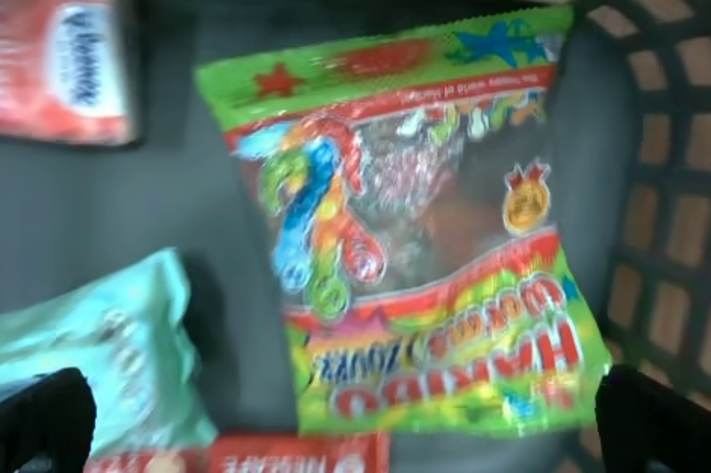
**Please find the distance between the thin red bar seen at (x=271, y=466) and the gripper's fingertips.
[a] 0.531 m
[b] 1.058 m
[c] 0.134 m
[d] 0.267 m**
c

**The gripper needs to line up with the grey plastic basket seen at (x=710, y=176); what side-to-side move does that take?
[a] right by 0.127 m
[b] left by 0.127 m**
a

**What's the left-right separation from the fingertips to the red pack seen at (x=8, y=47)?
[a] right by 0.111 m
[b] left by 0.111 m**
b

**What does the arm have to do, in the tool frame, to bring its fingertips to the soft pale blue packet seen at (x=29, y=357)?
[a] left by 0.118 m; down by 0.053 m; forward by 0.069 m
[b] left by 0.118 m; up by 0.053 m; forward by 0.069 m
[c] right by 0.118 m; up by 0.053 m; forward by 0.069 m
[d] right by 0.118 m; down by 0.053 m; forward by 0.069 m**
a

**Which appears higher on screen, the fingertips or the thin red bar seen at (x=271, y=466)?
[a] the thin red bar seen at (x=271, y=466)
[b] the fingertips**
b

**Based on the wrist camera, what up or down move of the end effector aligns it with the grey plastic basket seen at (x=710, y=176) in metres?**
Up by 0.012 m

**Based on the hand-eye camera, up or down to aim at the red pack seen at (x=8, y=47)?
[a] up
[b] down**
a

